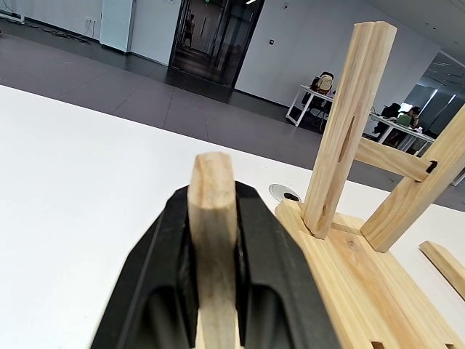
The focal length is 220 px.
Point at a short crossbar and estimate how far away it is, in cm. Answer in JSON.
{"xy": [214, 219], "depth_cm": 6.0}
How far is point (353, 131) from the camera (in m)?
0.219
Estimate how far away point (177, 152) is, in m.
0.396
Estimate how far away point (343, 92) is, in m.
0.221
